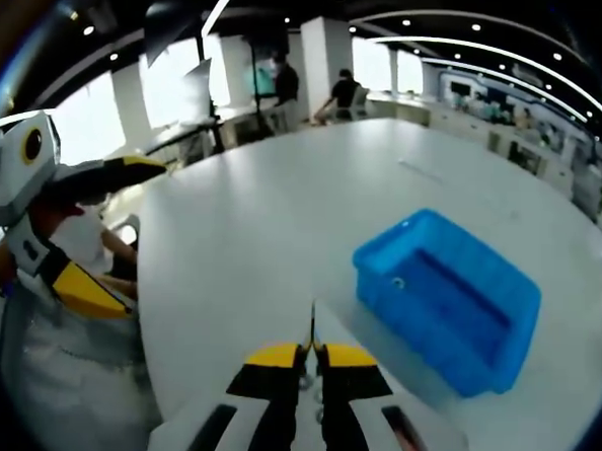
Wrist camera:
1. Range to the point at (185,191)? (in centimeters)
45.9 centimeters.
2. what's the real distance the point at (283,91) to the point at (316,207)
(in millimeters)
My estimate is 2245 millimeters.
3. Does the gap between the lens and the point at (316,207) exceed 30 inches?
No.
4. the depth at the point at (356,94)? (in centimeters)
Close to 223.9 centimeters.
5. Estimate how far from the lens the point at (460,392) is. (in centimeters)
The depth is 9.7 centimeters.
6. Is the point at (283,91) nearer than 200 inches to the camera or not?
Yes.
